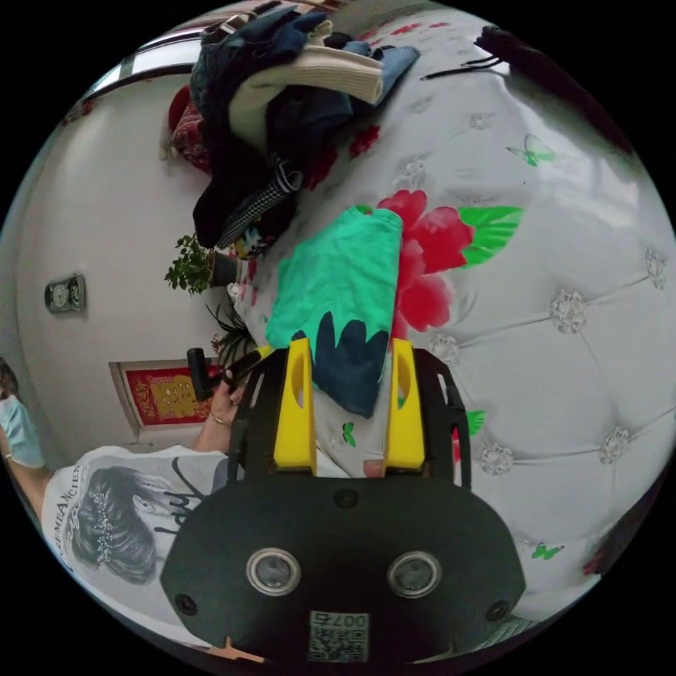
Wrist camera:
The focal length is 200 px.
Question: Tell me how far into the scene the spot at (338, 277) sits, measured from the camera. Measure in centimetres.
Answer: Roughly 36.5 cm.

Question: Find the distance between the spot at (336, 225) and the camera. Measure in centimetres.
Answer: Roughly 36.4 cm.

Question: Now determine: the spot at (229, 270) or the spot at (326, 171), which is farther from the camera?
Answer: The spot at (229, 270).

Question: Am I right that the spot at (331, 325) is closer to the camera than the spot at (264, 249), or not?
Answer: Yes.

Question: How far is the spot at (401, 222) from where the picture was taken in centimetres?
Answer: Roughly 26.3 cm.

